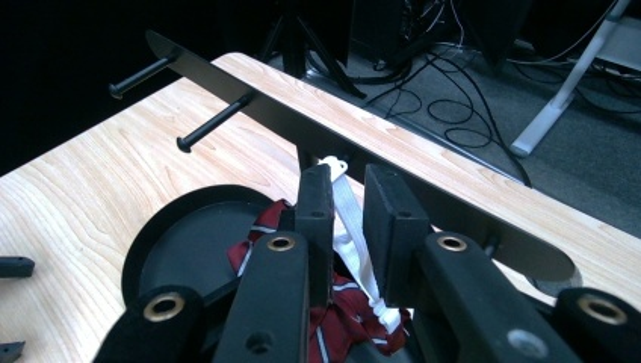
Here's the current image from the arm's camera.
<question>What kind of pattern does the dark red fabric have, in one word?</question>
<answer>Striped</answer>
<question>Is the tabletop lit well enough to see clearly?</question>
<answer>Yes, the tabletop is brightly lit and easy to see.</answer>
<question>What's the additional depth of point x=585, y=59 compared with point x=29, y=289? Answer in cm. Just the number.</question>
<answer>89.0</answer>
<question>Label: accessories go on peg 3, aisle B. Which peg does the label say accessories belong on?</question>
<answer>The label says they belong on peg 3.</answer>
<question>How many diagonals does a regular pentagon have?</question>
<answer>A regular pentagon has five diagonals.</answer>
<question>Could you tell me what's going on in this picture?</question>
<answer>A black gripper holds a pale strap attached to dark red striped fabric, above a round black dish and beside a long black bar with pegs on a wood-grain table.</answer>
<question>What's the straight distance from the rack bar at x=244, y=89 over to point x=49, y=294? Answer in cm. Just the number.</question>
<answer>29.9</answer>
